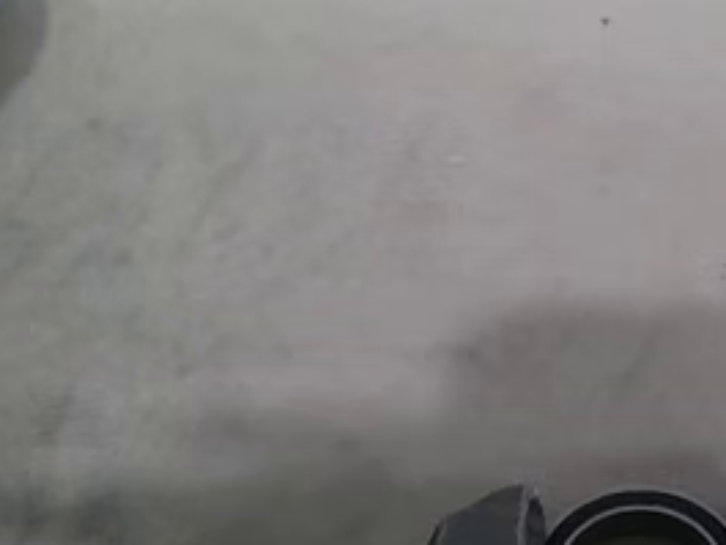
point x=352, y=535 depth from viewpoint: 10.3 cm
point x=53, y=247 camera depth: 13.8 cm
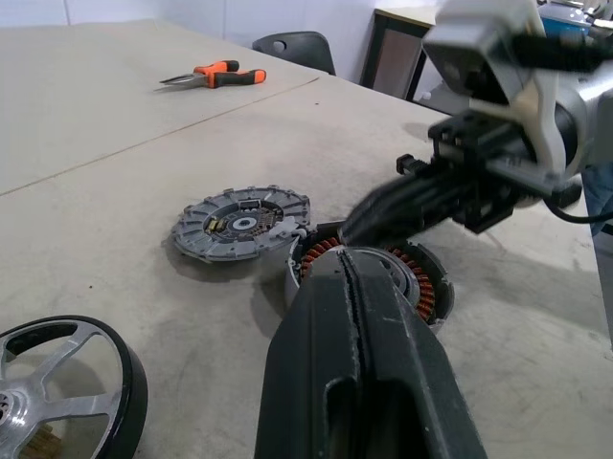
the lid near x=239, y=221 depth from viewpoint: 25.1 cm
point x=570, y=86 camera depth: 19.5 cm
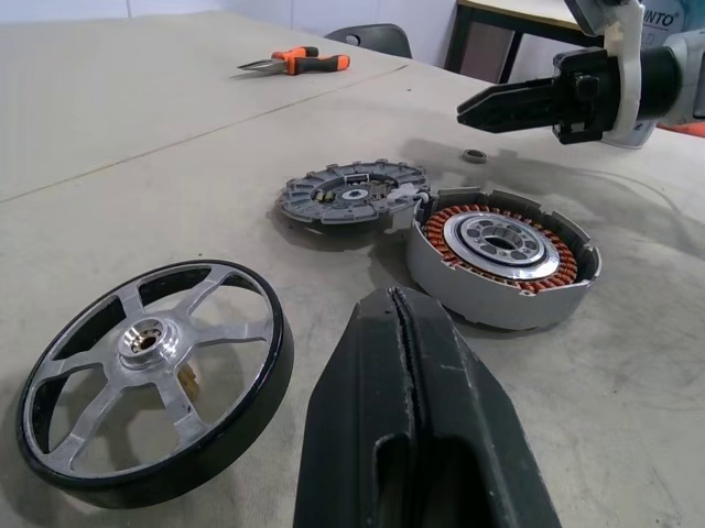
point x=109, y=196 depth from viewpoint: 25.8 cm
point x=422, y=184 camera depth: 25.2 cm
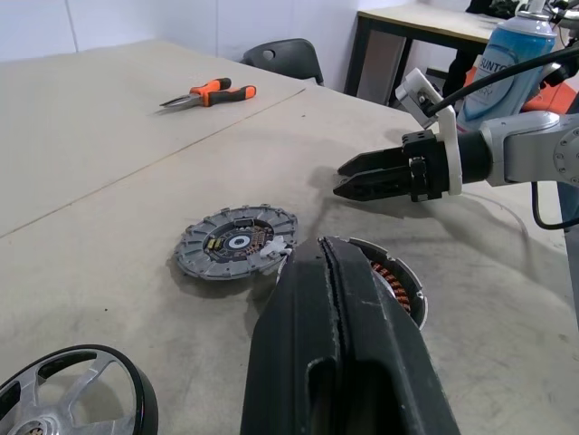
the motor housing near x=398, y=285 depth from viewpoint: 23.1 cm
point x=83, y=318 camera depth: 21.3 cm
